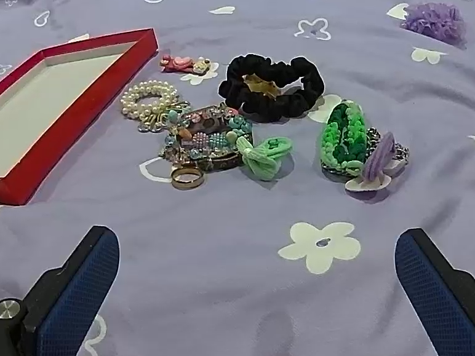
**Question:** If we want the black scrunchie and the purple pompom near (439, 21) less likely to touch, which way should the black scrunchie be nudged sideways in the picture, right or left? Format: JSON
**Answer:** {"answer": "left"}

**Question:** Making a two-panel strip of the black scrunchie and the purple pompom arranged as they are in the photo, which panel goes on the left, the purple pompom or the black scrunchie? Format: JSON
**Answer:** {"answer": "the black scrunchie"}

